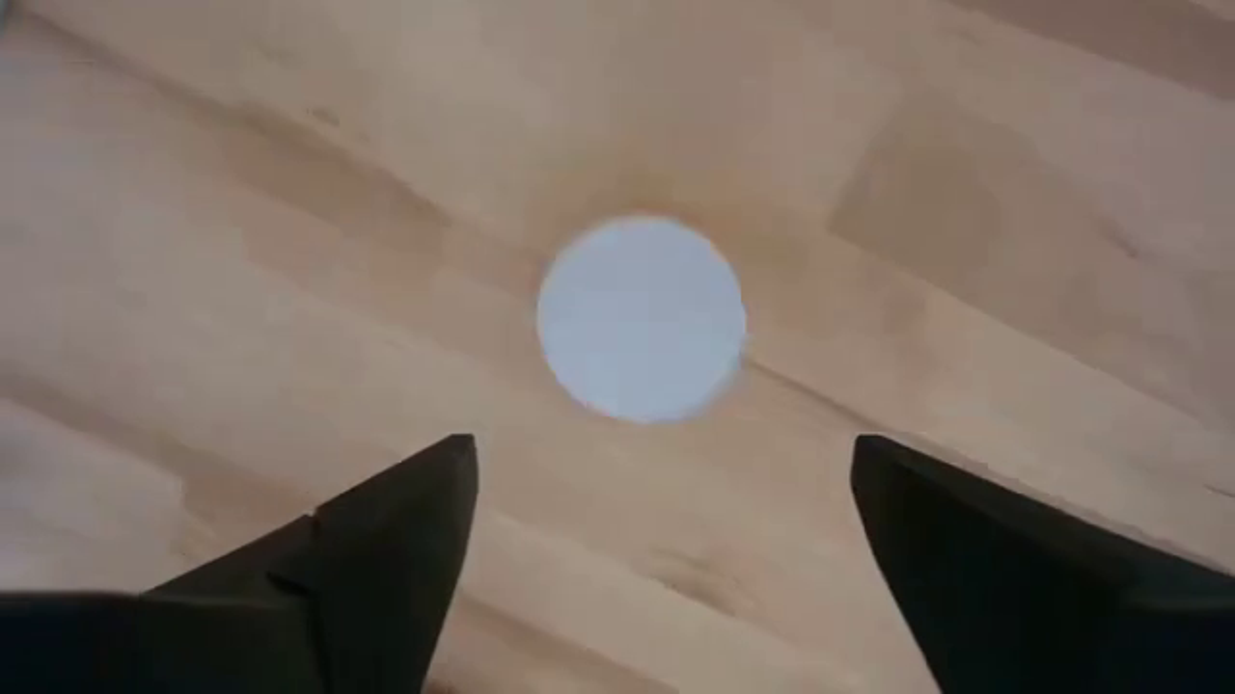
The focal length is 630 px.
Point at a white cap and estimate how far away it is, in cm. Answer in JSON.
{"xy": [641, 319], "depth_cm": 13.2}
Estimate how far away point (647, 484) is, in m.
0.219
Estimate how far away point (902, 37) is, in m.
0.170
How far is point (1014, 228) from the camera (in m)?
0.183
